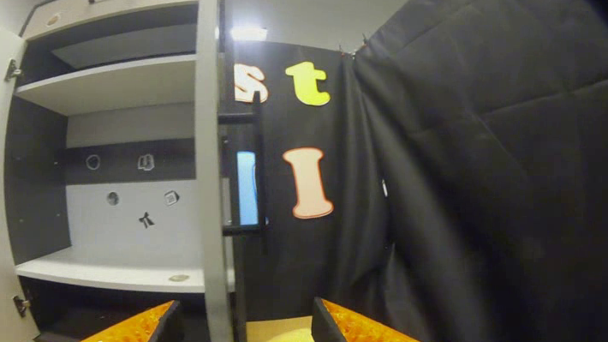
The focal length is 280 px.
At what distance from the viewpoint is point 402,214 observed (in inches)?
40.24

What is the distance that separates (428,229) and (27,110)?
4.211 feet

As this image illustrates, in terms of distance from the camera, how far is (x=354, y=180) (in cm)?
111.6

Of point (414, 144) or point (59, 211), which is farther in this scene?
point (414, 144)

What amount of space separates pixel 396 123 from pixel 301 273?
767mm

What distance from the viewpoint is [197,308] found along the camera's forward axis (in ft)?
1.951

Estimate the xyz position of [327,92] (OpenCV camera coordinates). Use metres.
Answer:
(0.119, -0.404, 1.199)

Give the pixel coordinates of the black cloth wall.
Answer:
(494, 174)

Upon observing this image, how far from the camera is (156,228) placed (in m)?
0.625

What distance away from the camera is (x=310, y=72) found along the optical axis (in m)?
1.193

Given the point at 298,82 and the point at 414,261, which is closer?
the point at 414,261

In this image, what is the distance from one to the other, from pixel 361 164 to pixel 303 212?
0.344 meters

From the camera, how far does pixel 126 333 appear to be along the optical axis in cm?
8.3

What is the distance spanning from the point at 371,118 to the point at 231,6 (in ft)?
2.832

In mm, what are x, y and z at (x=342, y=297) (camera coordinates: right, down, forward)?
(183, 586, 1021)

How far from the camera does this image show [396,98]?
40.61 inches

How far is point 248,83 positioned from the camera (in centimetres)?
106.3

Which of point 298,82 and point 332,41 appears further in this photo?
point 332,41
